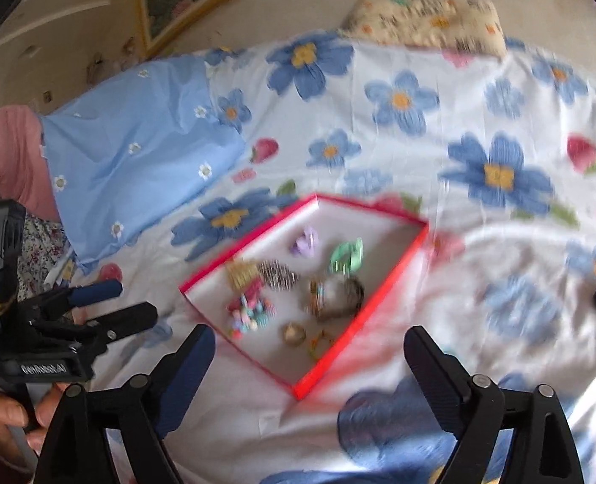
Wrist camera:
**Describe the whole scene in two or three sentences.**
A shallow box with a white inside and red edges sits on a bed covered in a white sheet with a floral print, holding several small accessories and trinkets. Pillows lie around the bed, and part of a framed picture shows on the wall behind. Dark gripper jaws reach in from the lower edge, with another dark device and some fingers at the left.

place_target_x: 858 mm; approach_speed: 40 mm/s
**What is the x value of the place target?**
The place target's x value is 858 mm.

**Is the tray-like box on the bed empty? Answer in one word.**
No

**depth from camera for the pale blue pillow at [133, 151]
Tell me briefly.**
28.2 inches, roughly.

**Say the depth of the spot at [168, 444]. Tell me briefly.**
The spot at [168, 444] sits about 6.3 inches away.

